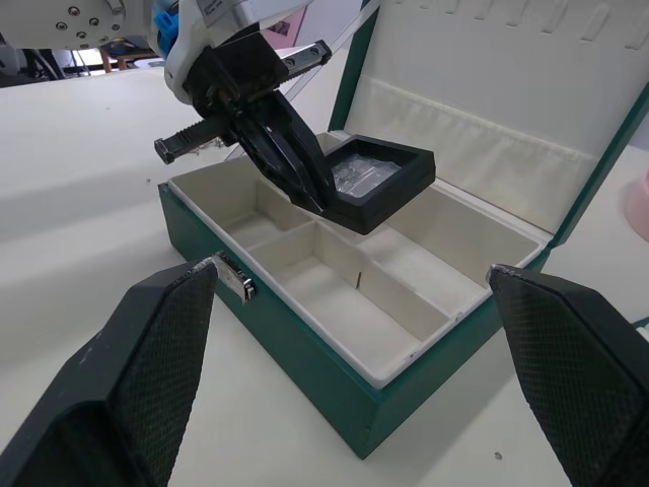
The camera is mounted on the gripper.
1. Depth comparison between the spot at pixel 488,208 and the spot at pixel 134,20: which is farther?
The spot at pixel 488,208.
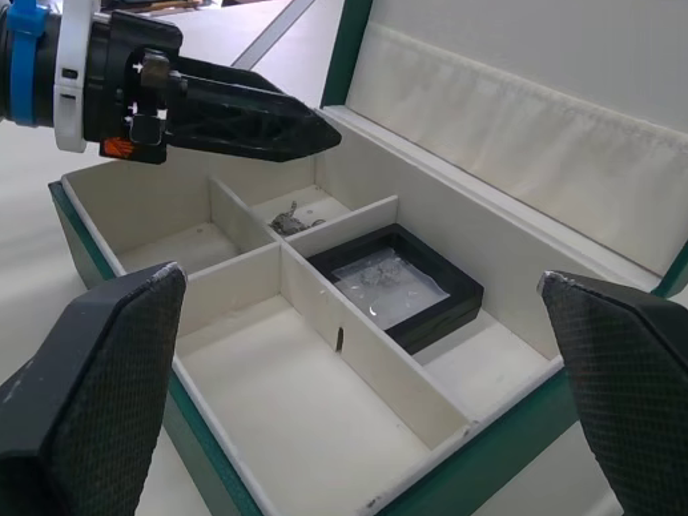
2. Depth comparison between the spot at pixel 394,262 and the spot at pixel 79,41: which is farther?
The spot at pixel 394,262.
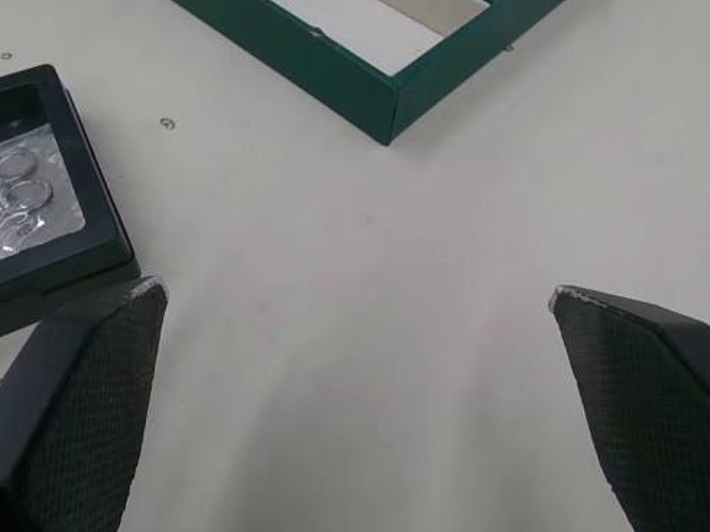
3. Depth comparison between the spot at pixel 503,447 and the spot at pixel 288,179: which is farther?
The spot at pixel 288,179.
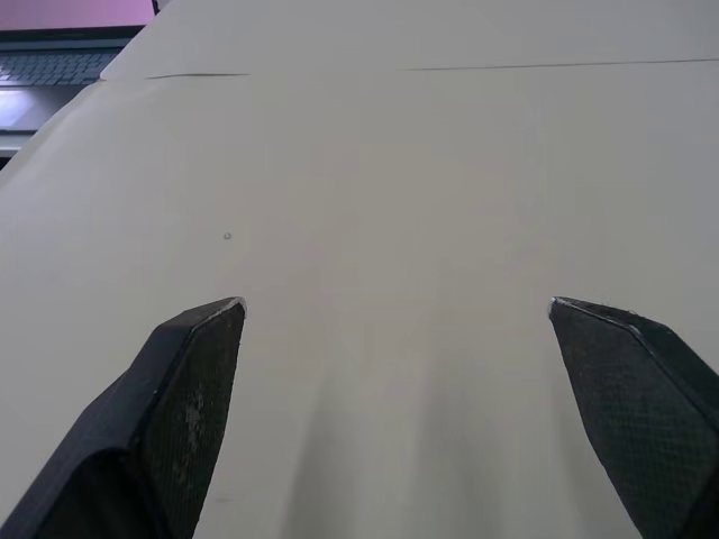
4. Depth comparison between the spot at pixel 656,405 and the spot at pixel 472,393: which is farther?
The spot at pixel 472,393.
